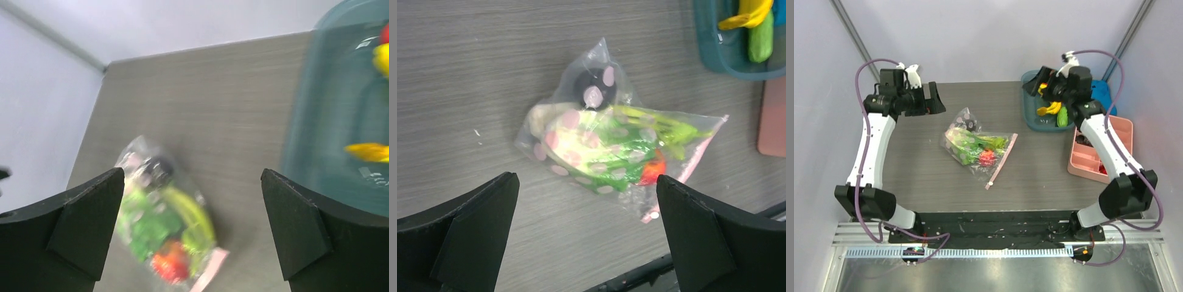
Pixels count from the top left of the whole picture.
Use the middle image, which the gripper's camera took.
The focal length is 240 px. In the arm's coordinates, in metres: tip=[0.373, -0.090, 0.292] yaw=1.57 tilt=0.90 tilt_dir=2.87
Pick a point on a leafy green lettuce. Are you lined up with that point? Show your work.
Leafy green lettuce: at (622, 154)
Spot straight below the gripper: (541, 156)
Error right in the image ≈ 0.106 m
Error up in the image ≈ 0.003 m
Image right, in the arm's axes = (cos(yaw), sin(yaw)) = (cos(1.57), sin(1.57)) = (0.001, 1.000)
Image up, in the arm's axes = (-sin(yaw), cos(yaw)) = (-1.000, 0.001)
Move = error right × image right + error up × image up = 0.106 × (0.001, 1.000) + 0.003 × (-1.000, 0.001) = (-0.003, 0.106) m
New position = tip + move = (0.373, -0.090) + (-0.003, 0.106) = (0.370, 0.016) m
Distance to move = √((-0.003)² + 0.106²) = 0.106 m
Lined up (within 0.02 m)? 0.106 ≥ 0.02, so no
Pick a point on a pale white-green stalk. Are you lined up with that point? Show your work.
Pale white-green stalk: at (580, 137)
Spot straight below the gripper: (541, 156)
Error right in the image ≈ 0.043 m
Error up in the image ≈ 0.027 m
Image right, in the arm's axes = (cos(yaw), sin(yaw)) = (cos(1.57), sin(1.57)) = (0.001, 1.000)
Image up, in the arm's axes = (-sin(yaw), cos(yaw)) = (-1.000, 0.001)
Move = error right × image right + error up × image up = 0.043 × (0.001, 1.000) + 0.027 × (-1.000, 0.001) = (-0.027, 0.043) m
New position = tip + move = (0.373, -0.090) + (-0.027, 0.043) = (0.346, -0.047) m
Distance to move = √((-0.027)² + 0.043²) = 0.051 m
Lined up (within 0.02 m)? 0.051 ≥ 0.02, so no
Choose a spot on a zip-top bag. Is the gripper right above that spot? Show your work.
Zip-top bag: at (610, 146)
Spot straight below the gripper: (541, 156)
Error right in the image ≈ 0.087 m
Error up in the image ≈ 0.015 m
Image right, in the arm's axes = (cos(yaw), sin(yaw)) = (cos(1.57), sin(1.57)) = (0.001, 1.000)
Image up, in the arm's axes = (-sin(yaw), cos(yaw)) = (-1.000, 0.001)
Move = error right × image right + error up × image up = 0.087 × (0.001, 1.000) + 0.015 × (-1.000, 0.001) = (-0.015, 0.087) m
New position = tip + move = (0.373, -0.090) + (-0.015, 0.087) = (0.358, -0.003) m
Distance to move = √((-0.015)² + 0.087²) = 0.088 m
Lined up (within 0.02 m)? 0.088 ≥ 0.02, so no
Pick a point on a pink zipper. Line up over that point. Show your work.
Pink zipper: at (694, 161)
Spot straight below the gripper: (541, 156)
Error right in the image ≈ 0.269 m
Error up in the image ≈ -0.015 m
Image right, in the arm's axes = (cos(yaw), sin(yaw)) = (cos(1.57), sin(1.57)) = (0.001, 1.000)
Image up, in the arm's axes = (-sin(yaw), cos(yaw)) = (-1.000, 0.001)
Move = error right × image right + error up × image up = 0.269 × (0.001, 1.000) + (-0.015) × (-1.000, 0.001) = (0.015, 0.269) m
New position = tip + move = (0.373, -0.090) + (0.015, 0.269) = (0.388, 0.179) m
Distance to move = √(0.015² + 0.269²) = 0.269 m
Lined up before the move (within 0.02 m)? 0.269 ≥ 0.02, so no
